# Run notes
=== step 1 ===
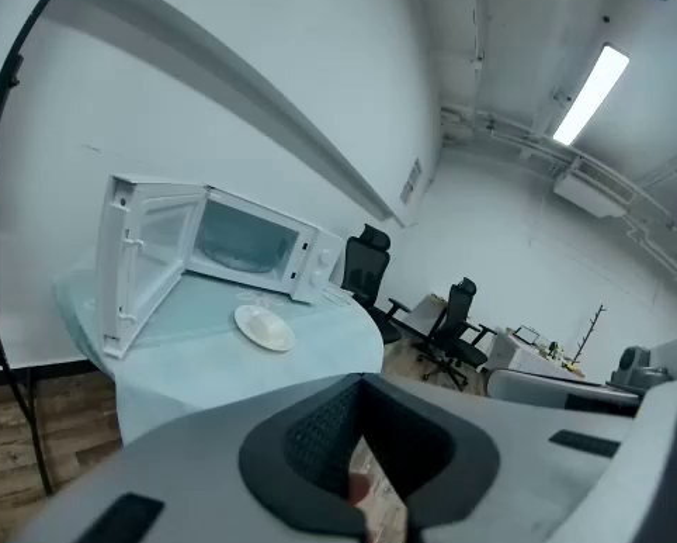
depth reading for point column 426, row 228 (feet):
9
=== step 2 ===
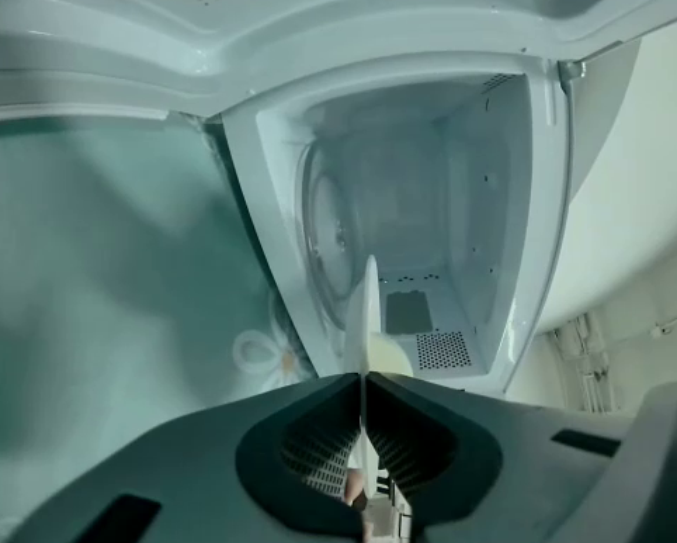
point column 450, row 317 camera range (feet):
1
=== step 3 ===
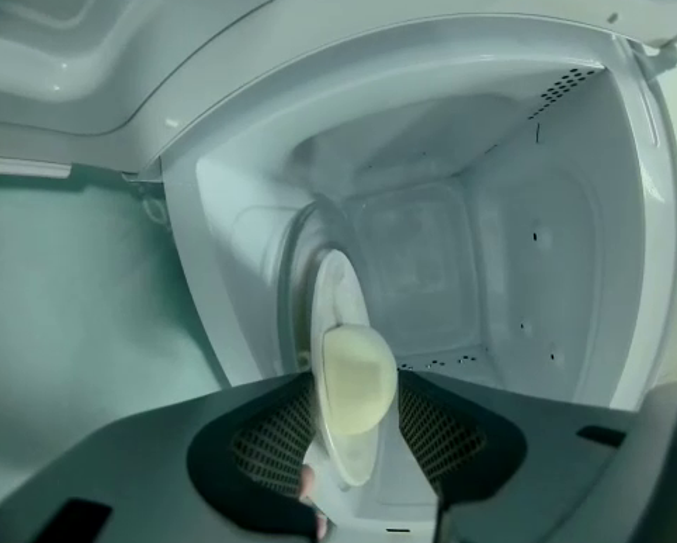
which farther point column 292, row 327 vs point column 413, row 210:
point column 413, row 210
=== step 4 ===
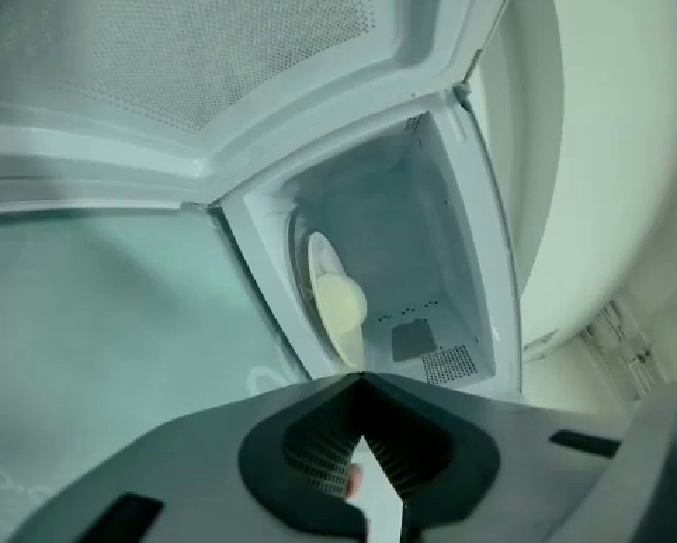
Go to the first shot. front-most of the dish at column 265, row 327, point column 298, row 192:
dish at column 265, row 327
